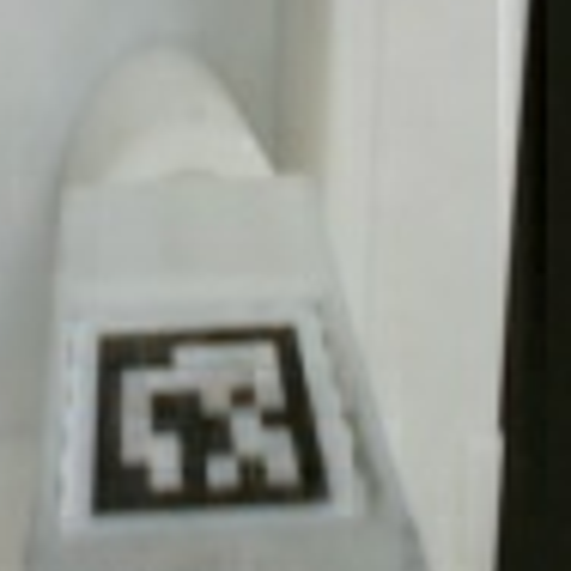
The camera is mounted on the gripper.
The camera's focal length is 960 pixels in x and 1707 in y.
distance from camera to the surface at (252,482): 7.8 cm
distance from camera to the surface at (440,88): 13.1 cm
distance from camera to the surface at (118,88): 13.9 cm
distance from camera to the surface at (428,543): 14.4 cm
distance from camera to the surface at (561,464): 18.2 cm
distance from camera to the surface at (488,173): 13.5 cm
